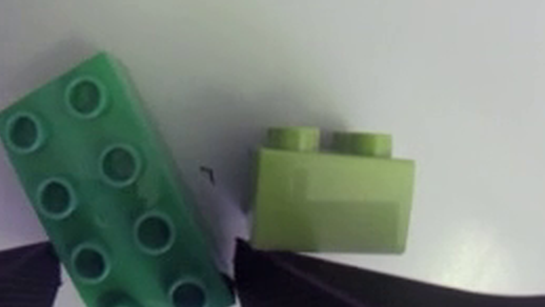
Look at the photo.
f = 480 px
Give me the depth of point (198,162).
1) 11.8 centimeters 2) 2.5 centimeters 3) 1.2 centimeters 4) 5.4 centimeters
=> 1
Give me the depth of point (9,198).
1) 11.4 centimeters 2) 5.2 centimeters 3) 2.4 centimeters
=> 1
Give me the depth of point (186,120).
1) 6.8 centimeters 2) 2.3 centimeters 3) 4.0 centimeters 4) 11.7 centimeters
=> 4
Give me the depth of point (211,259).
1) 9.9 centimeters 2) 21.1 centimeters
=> 1
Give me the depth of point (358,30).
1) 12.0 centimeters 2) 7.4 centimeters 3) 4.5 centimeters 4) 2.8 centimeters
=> 1
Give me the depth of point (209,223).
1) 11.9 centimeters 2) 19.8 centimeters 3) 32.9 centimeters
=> 1
